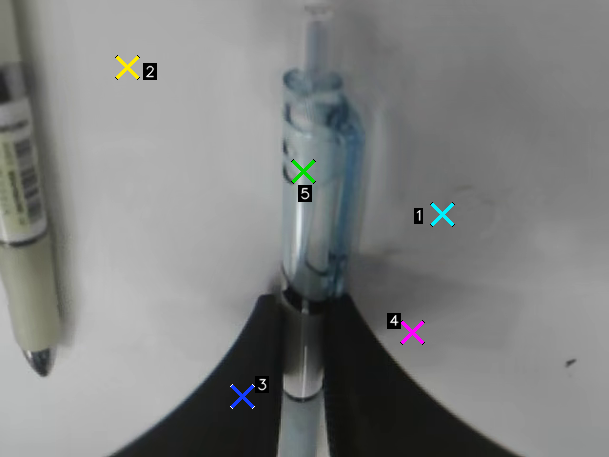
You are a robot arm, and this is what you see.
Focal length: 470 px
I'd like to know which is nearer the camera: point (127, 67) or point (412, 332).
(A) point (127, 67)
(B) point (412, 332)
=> A
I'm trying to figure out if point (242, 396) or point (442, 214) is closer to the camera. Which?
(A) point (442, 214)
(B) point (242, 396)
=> B
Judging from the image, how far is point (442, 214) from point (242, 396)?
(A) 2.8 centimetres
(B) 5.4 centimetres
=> B
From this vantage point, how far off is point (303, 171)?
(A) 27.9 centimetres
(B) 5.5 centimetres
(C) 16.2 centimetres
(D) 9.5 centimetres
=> D
